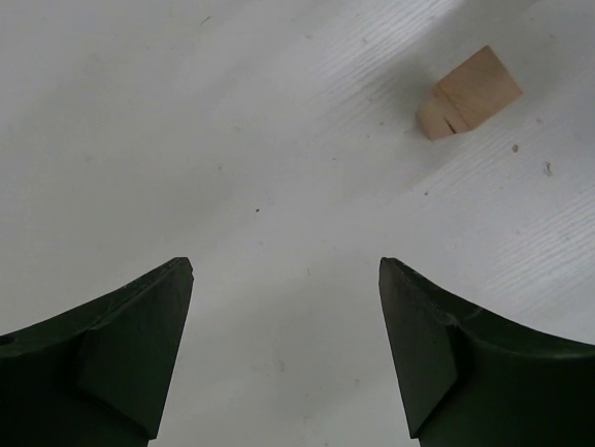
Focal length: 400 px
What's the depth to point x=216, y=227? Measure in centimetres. 33.4 centimetres
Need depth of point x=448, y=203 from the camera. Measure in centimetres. 30.6 centimetres
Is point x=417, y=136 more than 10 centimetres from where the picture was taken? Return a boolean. true
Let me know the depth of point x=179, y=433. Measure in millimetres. 368 millimetres
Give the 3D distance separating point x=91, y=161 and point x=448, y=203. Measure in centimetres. 29.3 centimetres
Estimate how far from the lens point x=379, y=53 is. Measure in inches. 11.7 inches
